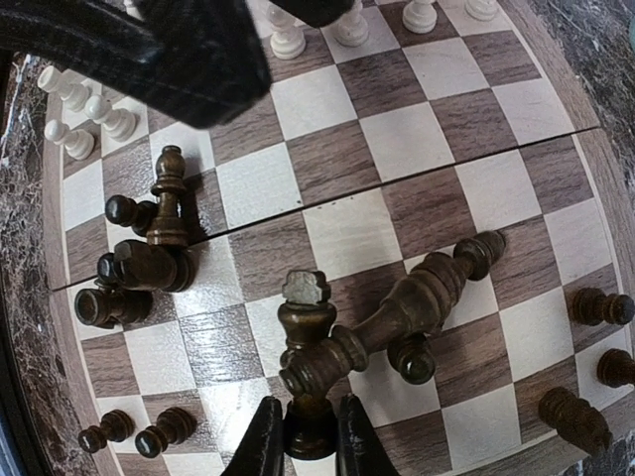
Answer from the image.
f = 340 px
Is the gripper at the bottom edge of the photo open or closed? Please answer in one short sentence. The gripper appears to be closed around the base of a dark piece.
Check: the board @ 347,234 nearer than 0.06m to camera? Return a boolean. false
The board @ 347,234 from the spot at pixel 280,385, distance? 0.062m
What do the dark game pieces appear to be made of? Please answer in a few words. Dark brown wood, or something resembling it
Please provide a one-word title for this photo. Chess
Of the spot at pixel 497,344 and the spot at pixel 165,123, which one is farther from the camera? the spot at pixel 165,123
